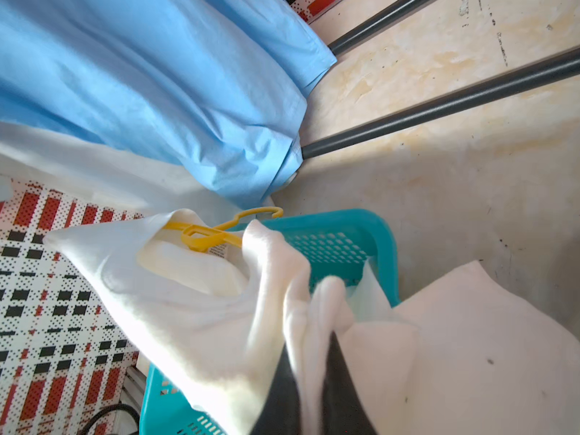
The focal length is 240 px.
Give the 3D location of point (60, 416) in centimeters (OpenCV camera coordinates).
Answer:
(-50.9, 41.5, 59.4)

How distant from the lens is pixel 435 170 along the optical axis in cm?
25.4

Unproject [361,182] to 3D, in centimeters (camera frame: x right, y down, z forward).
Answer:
(9.6, -4.3, 31.5)

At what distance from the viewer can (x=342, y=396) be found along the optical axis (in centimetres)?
6.4

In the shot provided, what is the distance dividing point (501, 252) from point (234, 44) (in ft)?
1.18

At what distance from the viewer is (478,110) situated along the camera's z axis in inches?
9.26

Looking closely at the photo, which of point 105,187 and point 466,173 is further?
point 105,187

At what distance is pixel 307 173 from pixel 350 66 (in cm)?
17.1

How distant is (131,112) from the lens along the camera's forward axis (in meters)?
0.28

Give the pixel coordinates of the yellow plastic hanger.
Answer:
(214,233)

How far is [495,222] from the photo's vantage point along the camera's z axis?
0.21m

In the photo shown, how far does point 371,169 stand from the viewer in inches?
12.18

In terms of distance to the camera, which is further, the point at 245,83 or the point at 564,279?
the point at 245,83

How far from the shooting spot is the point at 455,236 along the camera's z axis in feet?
0.75

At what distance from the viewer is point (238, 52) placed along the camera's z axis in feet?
1.02

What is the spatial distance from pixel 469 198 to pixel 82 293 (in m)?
0.81

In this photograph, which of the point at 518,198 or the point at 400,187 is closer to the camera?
the point at 518,198

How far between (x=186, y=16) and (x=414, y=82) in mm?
274
